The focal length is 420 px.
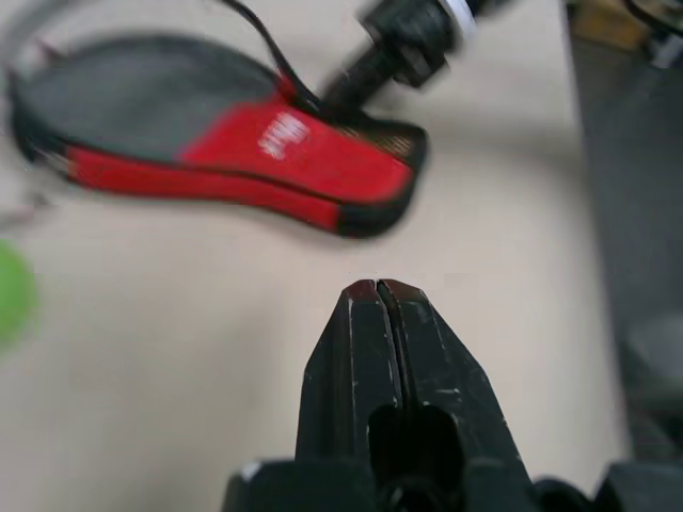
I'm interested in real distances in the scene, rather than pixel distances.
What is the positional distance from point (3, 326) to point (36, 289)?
0.02m

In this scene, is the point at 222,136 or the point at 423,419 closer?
the point at 423,419

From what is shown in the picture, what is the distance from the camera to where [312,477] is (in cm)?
4.9

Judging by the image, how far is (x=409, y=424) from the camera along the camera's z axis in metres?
0.06

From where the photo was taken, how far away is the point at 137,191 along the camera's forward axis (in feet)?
0.76

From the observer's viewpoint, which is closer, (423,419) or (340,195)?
(423,419)

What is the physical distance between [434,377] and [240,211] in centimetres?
19.1

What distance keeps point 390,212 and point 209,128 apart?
0.418ft

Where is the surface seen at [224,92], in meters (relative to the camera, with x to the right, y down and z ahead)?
(-0.083, -0.117, 0.295)

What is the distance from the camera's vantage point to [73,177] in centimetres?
23.4

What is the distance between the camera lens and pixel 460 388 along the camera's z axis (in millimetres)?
63

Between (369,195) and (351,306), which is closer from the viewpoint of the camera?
(351,306)

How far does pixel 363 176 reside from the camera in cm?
24.5

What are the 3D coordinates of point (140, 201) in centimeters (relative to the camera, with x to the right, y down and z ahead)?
(-11.3, -3.2, 23.3)

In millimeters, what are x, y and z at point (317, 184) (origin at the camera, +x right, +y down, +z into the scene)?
(-13, -41, 235)

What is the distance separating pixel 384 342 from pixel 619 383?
7.32 inches

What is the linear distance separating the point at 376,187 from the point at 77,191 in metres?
0.17

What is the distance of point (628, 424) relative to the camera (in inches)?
7.31

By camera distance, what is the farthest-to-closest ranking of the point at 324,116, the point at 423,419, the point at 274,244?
1. the point at 324,116
2. the point at 274,244
3. the point at 423,419

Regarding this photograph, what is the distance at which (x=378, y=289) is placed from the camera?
0.283ft

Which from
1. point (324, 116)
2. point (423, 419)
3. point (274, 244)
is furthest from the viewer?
point (324, 116)

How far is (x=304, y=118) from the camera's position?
0.910 ft
